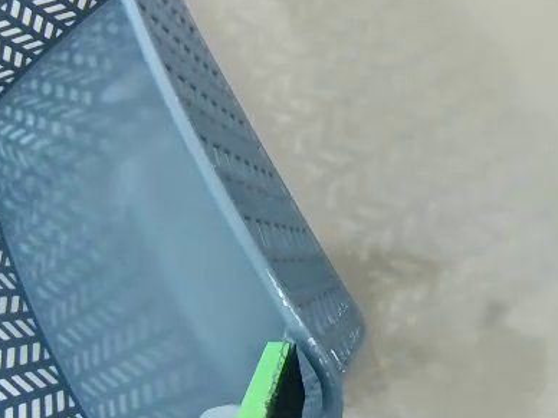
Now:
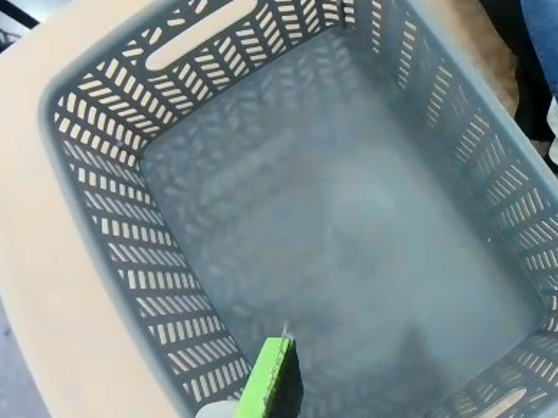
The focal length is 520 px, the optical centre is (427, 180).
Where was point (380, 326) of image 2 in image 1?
[156, 332]
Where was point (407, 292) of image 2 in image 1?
[185, 295]
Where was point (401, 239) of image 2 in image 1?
[182, 229]
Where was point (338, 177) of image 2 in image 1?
[126, 151]
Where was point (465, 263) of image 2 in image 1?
[252, 267]
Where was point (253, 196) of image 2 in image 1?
[53, 170]
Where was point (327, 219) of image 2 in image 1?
[112, 199]
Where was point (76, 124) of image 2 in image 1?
out of view
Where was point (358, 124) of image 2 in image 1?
[153, 87]
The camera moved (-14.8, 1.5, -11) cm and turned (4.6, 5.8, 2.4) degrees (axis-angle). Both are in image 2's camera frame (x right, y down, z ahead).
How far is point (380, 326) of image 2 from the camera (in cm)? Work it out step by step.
In image 1: (156, 332)
Lens distortion: too large to triangulate
Depth by eye ≈ 35.4 cm
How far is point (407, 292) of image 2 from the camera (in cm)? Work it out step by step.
In image 1: (185, 295)
Lens distortion: too large to triangulate
Depth by eye ≈ 36.0 cm
